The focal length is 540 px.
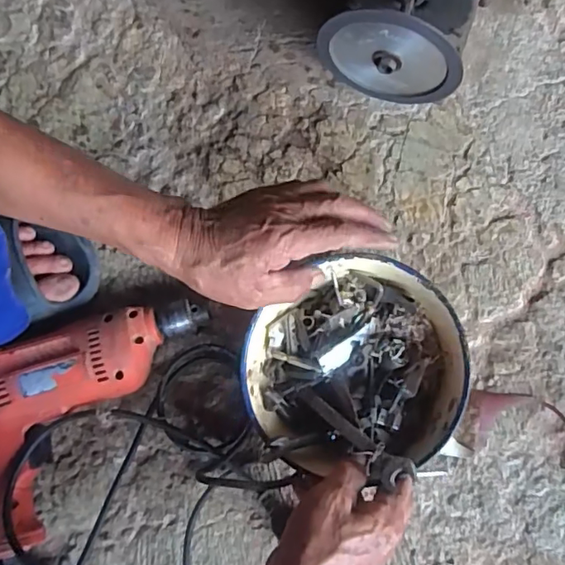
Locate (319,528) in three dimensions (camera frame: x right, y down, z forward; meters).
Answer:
(0.026, 0.167, 0.374)

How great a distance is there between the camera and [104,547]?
50.9 cm

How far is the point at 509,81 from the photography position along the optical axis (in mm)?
565

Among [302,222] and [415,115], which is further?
[415,115]

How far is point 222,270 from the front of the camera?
1.251ft

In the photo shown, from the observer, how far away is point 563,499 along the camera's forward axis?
1.618 ft

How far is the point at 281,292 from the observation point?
0.403m

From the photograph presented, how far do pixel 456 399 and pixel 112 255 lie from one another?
35.4cm

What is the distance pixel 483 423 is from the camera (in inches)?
20.17

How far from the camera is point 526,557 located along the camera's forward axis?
486 millimetres

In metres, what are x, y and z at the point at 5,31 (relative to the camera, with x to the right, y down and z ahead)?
(-0.301, -0.274, 0.594)

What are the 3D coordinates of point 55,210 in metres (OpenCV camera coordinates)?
(-0.155, -0.050, 0.376)

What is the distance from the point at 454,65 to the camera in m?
0.411

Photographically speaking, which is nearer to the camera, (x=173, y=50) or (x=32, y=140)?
(x=32, y=140)

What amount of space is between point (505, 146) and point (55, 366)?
1.590 feet

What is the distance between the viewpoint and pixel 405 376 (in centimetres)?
46.4

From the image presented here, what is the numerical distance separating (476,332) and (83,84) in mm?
486

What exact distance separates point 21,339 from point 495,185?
1.577ft

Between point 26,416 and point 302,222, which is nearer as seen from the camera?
point 302,222

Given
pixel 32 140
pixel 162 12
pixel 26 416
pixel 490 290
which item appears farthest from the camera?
pixel 162 12

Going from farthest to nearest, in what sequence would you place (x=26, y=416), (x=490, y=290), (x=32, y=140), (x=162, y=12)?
(x=162, y=12)
(x=490, y=290)
(x=26, y=416)
(x=32, y=140)

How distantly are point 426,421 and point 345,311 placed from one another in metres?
0.115

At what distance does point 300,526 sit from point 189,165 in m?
0.364
